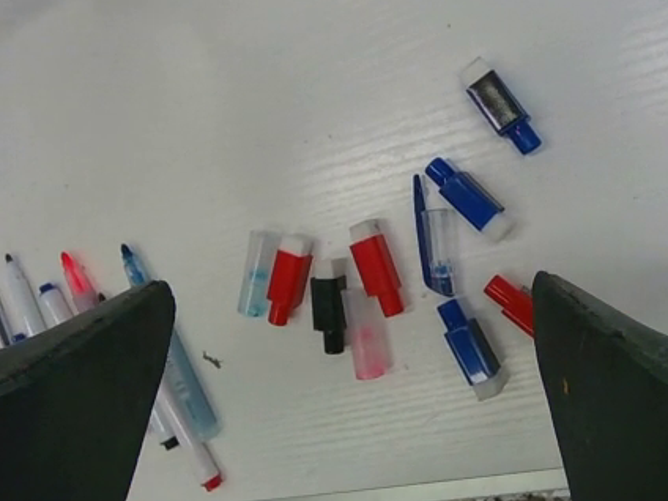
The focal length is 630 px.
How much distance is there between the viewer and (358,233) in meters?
0.267

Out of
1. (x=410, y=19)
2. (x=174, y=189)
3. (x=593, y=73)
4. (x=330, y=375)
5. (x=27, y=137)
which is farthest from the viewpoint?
(x=27, y=137)

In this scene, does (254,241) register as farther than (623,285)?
Yes

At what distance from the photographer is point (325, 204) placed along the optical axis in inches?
10.80

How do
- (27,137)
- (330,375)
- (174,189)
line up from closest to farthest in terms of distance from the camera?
(330,375) → (174,189) → (27,137)

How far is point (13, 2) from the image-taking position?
1.127ft

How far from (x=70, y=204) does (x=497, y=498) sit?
261mm

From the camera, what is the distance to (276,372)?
29.5 centimetres

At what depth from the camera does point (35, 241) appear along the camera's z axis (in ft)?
1.166

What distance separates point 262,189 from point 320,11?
8.3 cm

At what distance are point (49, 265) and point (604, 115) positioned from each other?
0.963 feet

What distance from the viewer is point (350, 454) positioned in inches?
11.15

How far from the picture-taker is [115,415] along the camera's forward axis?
0.121 m

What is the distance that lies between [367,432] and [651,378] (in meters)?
0.205

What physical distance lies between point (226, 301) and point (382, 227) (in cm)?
8.9

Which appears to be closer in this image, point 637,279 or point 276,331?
point 637,279

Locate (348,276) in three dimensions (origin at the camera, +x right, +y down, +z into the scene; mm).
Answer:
(7, 11, 273)

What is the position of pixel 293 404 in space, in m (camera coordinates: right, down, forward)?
(-0.018, 0.071, 0.293)

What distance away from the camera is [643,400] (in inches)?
3.44

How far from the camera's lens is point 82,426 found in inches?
4.23

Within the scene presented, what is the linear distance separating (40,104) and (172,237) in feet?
0.369

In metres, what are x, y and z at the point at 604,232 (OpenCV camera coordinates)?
(0.100, -0.007, 0.225)
